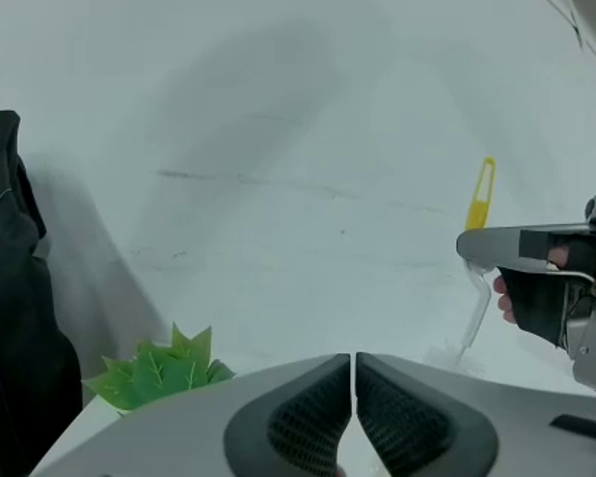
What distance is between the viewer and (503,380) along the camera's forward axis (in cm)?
41.6

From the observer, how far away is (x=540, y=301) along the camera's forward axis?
0.105m

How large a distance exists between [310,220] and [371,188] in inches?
4.82

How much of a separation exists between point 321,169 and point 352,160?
5.6cm

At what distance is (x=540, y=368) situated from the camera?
0.410 metres

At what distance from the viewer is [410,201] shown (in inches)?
14.54

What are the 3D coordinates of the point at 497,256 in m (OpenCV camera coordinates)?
(0.144, 0.012, 0.118)

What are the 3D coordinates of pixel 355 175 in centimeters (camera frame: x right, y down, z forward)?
(9.7, -11.2, 36.7)

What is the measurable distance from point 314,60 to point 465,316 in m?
0.628

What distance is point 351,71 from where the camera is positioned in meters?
0.346

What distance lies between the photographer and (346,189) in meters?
0.370

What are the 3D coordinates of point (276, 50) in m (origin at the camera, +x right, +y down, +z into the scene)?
(-0.056, -0.343, 0.344)

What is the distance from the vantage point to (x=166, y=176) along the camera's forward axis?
1.225ft

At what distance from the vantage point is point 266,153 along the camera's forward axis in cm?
36.7

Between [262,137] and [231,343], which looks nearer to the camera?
[262,137]

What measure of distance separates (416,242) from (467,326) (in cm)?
26.5

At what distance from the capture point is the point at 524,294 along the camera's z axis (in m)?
0.117

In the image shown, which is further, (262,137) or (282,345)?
(282,345)

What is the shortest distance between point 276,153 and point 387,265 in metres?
0.281

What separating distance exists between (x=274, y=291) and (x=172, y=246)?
199 millimetres
